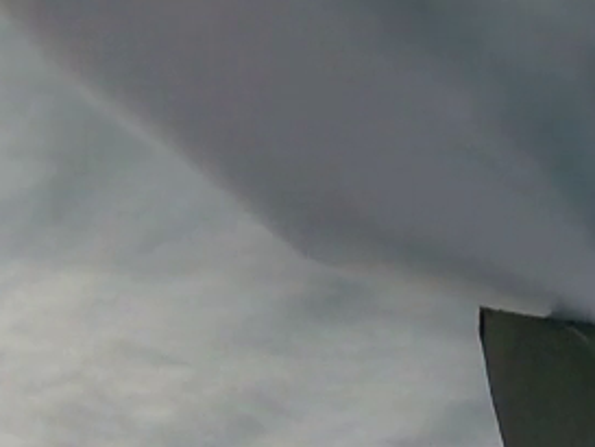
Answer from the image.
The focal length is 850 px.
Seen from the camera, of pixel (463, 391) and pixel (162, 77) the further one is pixel (463, 391).
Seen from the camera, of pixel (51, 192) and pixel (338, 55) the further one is pixel (51, 192).
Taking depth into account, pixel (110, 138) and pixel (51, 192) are 0.021 m apart.
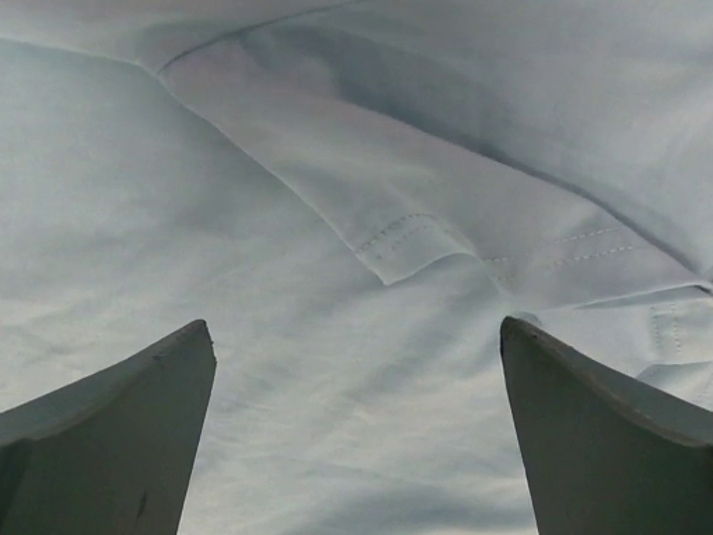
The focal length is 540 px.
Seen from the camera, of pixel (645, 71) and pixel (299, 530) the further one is pixel (299, 530).
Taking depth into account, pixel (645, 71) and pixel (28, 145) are 0.188 m apart.
